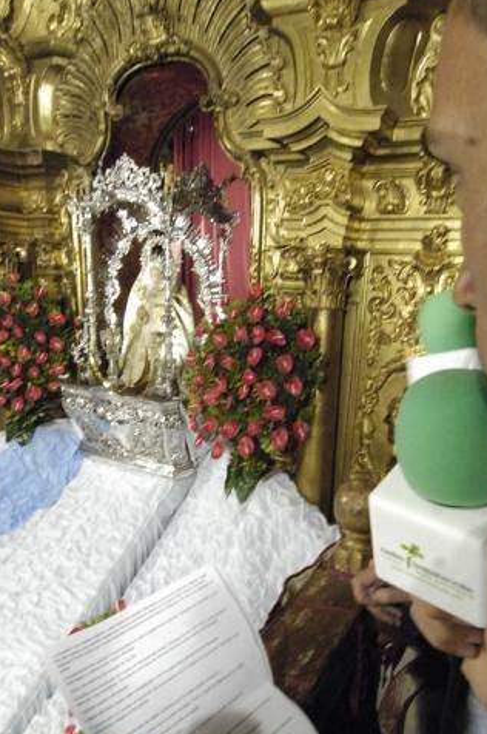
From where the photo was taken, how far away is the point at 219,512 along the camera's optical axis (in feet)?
6.98

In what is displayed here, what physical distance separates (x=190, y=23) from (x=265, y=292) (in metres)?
1.37

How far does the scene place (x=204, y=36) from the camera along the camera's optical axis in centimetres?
278

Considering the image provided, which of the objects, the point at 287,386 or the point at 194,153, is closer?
the point at 287,386

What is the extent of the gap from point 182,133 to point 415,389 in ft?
9.98

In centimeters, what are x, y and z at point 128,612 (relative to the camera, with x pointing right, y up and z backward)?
(-17, -36, -78)

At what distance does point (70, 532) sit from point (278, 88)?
215 cm

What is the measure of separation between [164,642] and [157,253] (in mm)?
2231

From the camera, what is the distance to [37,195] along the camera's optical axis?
3.41 m

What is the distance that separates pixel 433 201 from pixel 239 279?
3.32 ft

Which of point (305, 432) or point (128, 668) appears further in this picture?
point (305, 432)

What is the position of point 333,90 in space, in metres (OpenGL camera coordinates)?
(0.37, 1.12, -2.40)

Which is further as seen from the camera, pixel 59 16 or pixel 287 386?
pixel 59 16

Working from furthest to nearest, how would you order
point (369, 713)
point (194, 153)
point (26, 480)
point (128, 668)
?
point (194, 153) → point (26, 480) → point (369, 713) → point (128, 668)

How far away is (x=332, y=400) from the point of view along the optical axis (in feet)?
8.23

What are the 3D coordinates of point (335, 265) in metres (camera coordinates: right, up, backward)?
(0.39, 0.42, -2.41)

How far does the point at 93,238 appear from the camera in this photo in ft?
9.72

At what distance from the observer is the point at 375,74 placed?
2.34 m

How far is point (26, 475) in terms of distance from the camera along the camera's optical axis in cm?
272

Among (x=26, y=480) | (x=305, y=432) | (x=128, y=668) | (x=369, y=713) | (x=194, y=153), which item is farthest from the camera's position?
(x=194, y=153)

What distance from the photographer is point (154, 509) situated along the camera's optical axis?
2.25 metres

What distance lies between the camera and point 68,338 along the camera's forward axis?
3078 millimetres

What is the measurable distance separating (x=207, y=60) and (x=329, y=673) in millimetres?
2696
